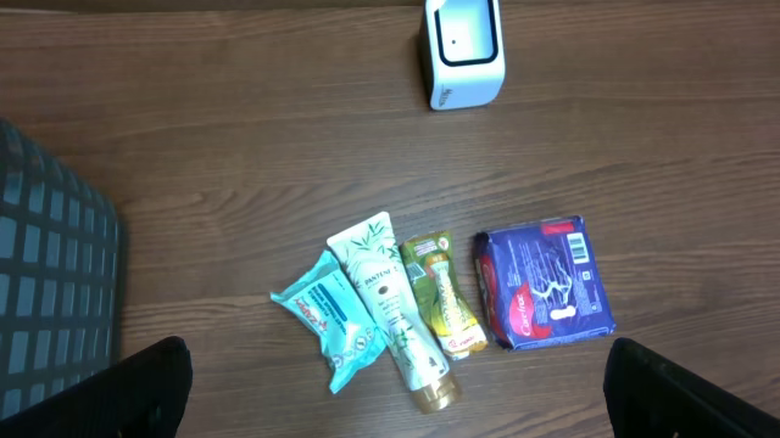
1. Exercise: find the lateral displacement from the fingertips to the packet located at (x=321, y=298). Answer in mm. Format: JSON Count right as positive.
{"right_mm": -74}
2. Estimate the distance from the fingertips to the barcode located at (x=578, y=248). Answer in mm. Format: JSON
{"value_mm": 391}
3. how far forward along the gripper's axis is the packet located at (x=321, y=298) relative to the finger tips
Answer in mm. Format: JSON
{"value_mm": 267}
